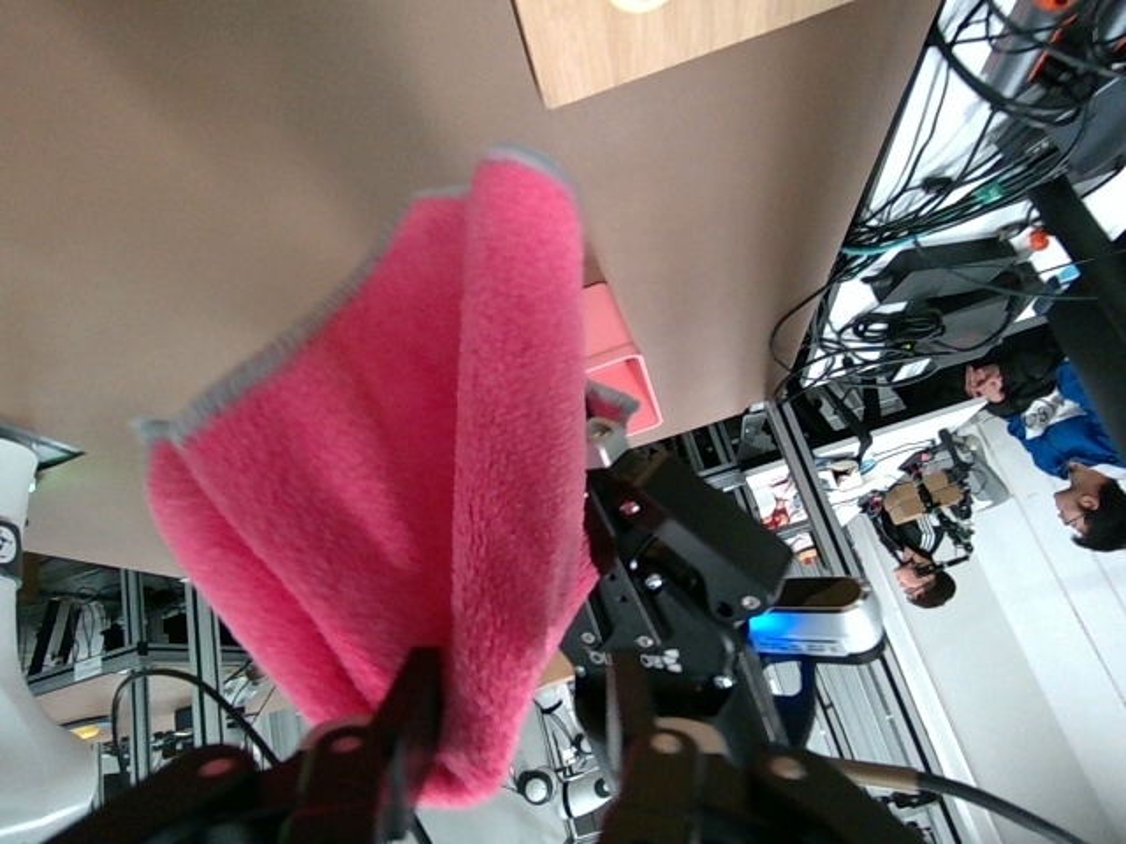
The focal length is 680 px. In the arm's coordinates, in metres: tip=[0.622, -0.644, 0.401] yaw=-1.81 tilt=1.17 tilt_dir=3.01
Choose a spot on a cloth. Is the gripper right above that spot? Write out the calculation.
Cloth: pixel (370, 496)
Where the gripper would land: (458, 416)
Error right in the image ≈ -0.025 m
Error up in the image ≈ 0.010 m, ignoring height (the point only appears below the landing spot because of the viewpoint)
Image right, in the arm's axes = (cos(yaw), sin(yaw)) = (cos(-1.81), sin(-1.81)) = (-0.237, -0.972)
Image up, in the arm's axes = (-sin(yaw), cos(yaw)) = (0.972, -0.237)
Move = error right · image right + error up · image up = -0.025 · (-0.237, -0.972) + 0.010 · (0.972, -0.237) = (0.016, 0.022) m
Goal = tip + move = (0.622, -0.644) + (0.016, 0.022) = (0.638, -0.622) m
Distance to move = √(0.016² + 0.022²) = 0.027 m
Lined up (within 0.02 m)? 0.027 ≥ 0.02, so no
